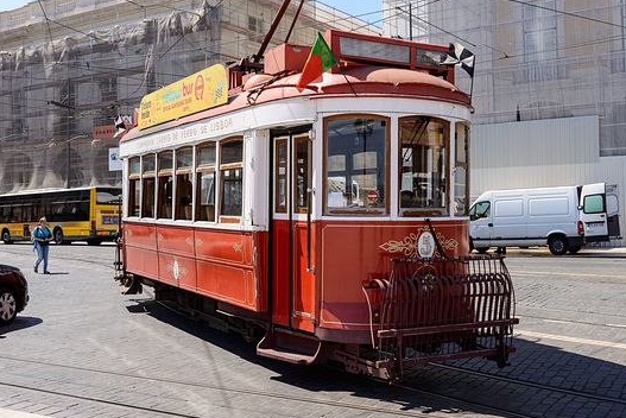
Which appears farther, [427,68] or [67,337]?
[67,337]

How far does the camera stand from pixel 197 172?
906cm

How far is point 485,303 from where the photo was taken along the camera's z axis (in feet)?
22.5

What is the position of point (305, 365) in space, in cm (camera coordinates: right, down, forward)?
(-7, 165, 739)

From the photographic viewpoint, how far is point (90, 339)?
33.1ft

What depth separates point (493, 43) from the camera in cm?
2958

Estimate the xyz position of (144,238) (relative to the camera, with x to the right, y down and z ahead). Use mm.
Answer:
(-2753, 473, 11471)

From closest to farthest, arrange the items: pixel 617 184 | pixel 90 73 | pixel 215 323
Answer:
pixel 215 323
pixel 617 184
pixel 90 73

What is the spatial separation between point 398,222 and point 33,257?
22.9 metres

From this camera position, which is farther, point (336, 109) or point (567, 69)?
point (567, 69)

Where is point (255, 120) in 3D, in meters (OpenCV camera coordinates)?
(-0.62, -0.97, 7.62)

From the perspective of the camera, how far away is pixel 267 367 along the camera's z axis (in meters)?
8.11

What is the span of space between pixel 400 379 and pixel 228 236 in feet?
9.28

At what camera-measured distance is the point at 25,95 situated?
138 feet

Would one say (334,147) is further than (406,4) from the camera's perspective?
No

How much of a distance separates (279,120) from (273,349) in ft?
8.01

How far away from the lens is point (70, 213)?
34611 mm

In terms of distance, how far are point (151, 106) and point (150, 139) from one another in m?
0.53

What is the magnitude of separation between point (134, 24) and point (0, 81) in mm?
11669

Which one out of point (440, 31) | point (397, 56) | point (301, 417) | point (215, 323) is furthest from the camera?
point (440, 31)

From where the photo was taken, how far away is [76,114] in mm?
40348

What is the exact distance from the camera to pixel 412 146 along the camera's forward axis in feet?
23.0

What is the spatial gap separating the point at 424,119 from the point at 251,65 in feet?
9.42
